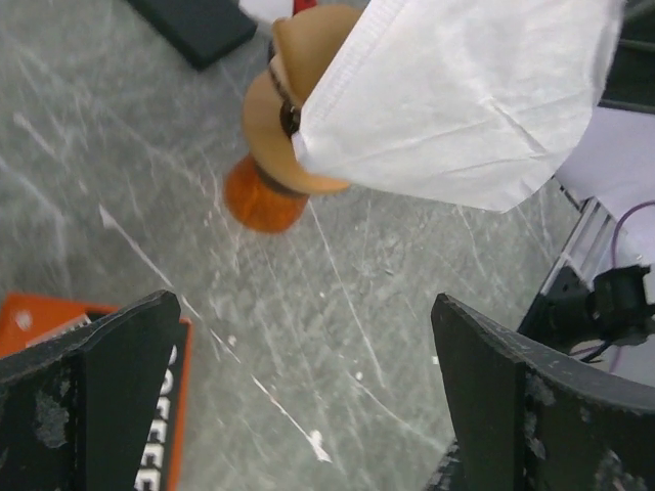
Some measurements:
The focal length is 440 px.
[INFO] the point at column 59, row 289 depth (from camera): 37 cm
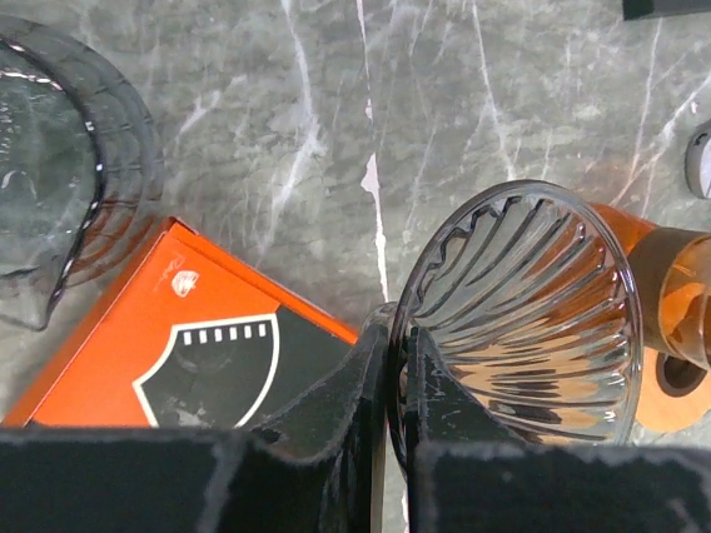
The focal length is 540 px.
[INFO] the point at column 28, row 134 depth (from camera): 17 cm
